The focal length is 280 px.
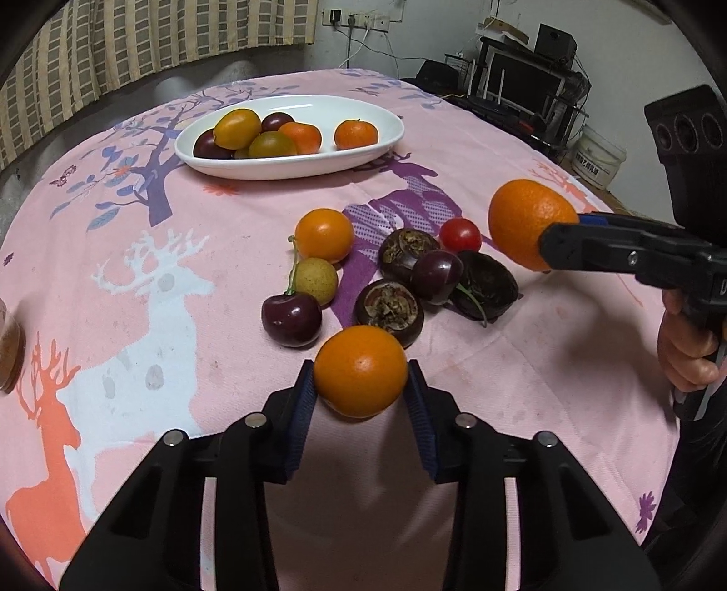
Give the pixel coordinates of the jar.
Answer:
[9,350]

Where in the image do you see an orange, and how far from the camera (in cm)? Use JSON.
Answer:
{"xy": [360, 371], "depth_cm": 9.9}

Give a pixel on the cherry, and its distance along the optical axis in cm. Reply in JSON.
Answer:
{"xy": [291, 319], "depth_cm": 12.6}

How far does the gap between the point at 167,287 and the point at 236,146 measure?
12.7 centimetres

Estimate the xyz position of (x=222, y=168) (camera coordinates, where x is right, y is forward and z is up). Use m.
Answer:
(-0.108, 0.184, 0.103)

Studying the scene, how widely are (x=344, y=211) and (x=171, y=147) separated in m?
0.277

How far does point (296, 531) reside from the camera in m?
0.084

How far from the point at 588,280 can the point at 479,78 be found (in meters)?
1.448

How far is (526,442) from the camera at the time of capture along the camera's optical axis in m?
0.068

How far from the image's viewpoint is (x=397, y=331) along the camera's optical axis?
0.431ft

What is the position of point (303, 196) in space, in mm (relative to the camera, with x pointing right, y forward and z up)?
(-45, 210, 82)

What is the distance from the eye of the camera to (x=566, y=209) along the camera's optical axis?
91 millimetres

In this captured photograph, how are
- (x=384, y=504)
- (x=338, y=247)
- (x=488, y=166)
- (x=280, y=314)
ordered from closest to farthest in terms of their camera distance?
1. (x=384, y=504)
2. (x=280, y=314)
3. (x=338, y=247)
4. (x=488, y=166)

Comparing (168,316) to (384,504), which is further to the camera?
(168,316)

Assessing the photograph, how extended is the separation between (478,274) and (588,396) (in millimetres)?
113

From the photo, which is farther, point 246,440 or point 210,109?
point 210,109

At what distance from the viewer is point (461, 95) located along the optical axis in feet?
3.008

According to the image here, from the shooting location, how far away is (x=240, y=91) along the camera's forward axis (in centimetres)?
42.0

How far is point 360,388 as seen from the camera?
99mm

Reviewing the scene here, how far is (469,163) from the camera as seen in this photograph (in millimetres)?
292
